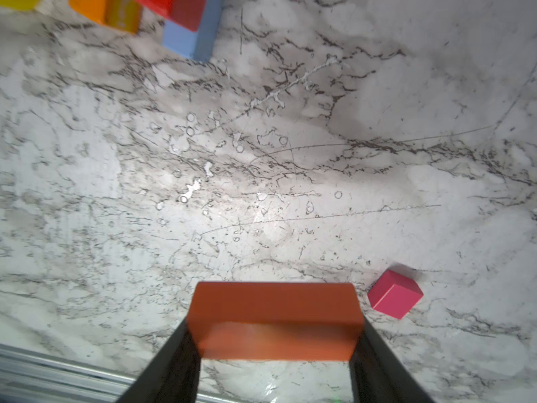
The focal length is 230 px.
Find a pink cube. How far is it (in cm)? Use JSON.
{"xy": [396, 293], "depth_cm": 18.0}
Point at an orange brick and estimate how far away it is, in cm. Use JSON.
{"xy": [274, 308], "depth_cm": 7.8}
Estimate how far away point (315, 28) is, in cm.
12.2
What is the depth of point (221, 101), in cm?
13.7
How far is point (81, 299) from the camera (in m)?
0.208
